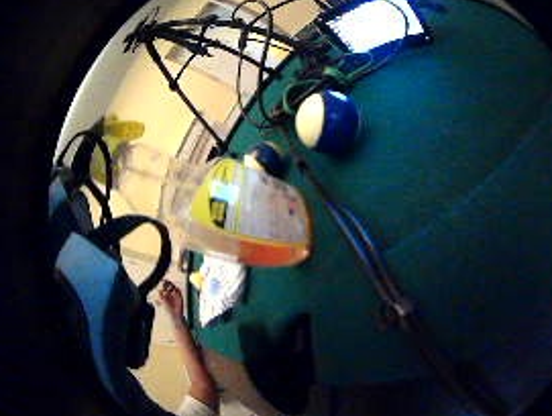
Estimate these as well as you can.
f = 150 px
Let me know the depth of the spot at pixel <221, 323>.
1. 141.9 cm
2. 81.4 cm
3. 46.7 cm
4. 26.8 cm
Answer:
4
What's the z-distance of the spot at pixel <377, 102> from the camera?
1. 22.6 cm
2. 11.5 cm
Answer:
2
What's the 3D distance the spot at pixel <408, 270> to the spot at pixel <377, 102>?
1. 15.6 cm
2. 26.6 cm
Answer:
1
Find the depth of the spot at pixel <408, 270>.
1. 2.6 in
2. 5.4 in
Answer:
1
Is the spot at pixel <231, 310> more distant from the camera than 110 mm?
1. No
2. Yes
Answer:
2
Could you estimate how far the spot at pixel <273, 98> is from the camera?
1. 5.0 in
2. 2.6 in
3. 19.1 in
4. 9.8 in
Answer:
3
